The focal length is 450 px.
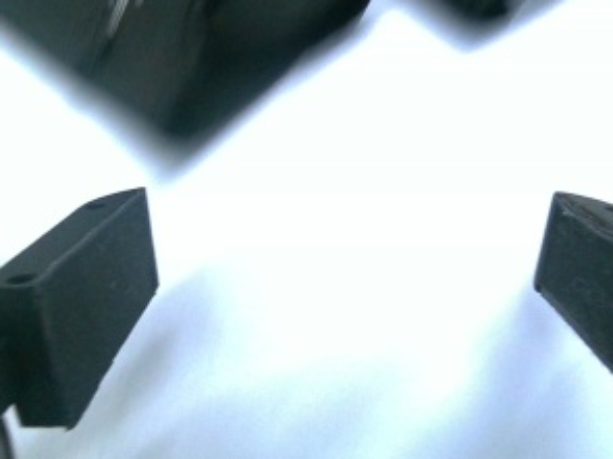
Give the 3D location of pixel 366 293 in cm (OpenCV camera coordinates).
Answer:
(1.6, 1.6, 11.6)

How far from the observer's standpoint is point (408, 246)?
120 mm

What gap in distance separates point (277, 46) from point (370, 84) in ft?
0.107

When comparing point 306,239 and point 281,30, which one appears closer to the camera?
point 306,239

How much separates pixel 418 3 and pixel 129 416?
0.487ft

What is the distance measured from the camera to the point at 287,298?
11.6 centimetres

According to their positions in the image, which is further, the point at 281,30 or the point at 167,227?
the point at 281,30

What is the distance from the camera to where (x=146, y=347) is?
0.109m

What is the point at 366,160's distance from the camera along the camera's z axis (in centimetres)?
12.9

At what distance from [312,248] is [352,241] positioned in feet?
0.035

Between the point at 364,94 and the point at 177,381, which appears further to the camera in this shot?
the point at 364,94

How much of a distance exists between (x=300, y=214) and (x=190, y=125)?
4.4cm

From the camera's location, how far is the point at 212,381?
4.30 inches

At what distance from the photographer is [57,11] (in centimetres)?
15.1

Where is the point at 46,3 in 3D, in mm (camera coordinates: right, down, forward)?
(-88, -77, 153)

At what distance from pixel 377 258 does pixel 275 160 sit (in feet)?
0.132

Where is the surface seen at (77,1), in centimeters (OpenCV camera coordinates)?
(-7.7, -7.7, 15.2)

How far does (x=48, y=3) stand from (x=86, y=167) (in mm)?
67

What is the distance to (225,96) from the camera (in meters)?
0.138

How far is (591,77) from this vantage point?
5.35 inches

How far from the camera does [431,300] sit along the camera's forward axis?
0.377 feet
